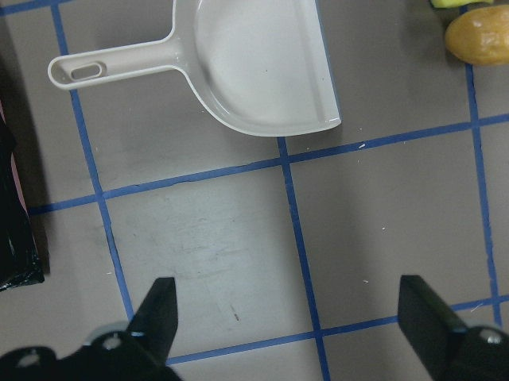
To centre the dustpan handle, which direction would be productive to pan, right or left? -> Left.
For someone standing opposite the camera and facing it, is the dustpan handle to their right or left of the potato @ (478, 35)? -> Right.
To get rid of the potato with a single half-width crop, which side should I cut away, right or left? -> Right.
